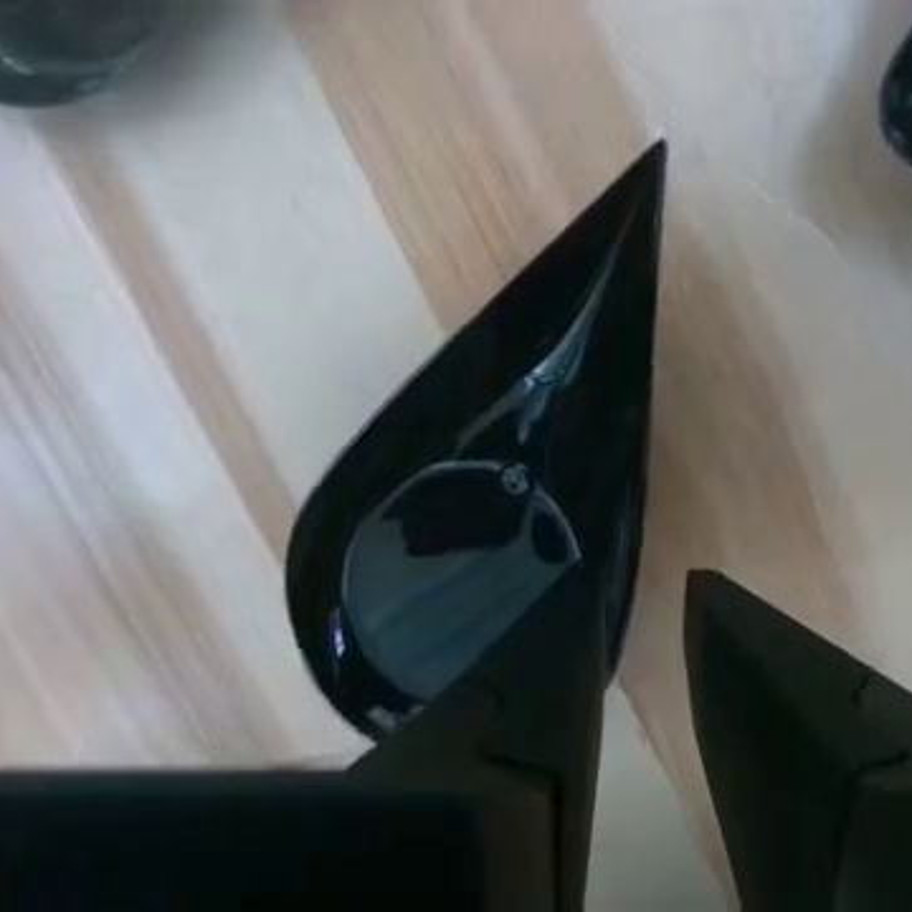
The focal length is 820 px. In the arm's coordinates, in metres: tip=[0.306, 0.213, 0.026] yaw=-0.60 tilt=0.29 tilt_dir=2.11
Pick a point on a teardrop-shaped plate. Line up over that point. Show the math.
Teardrop-shaped plate: at (490, 495)
Where the gripper would land: (665, 550)
Error right in the image ≈ -0.021 m
Error up in the image ≈ 0.013 m
Image right, in the arm's axes = (cos(yaw), sin(yaw)) = (cos(-0.60), sin(-0.60)) = (0.825, -0.565)
Image up, in the arm's axes = (-sin(yaw), cos(yaw)) = (0.565, 0.825)
Move = error right × image right + error up × image up = -0.021 × (0.825, -0.565) + 0.013 × (0.565, 0.825) = (-0.010, 0.023) m
Goal = tip + move = (0.306, 0.213) + (-0.010, 0.023) = (0.296, 0.236) m
Length of the move = √((-0.010)² + 0.023²) = 0.025 m
Already lined up (within 0.02 m)? 0.025 ≥ 0.02, so no
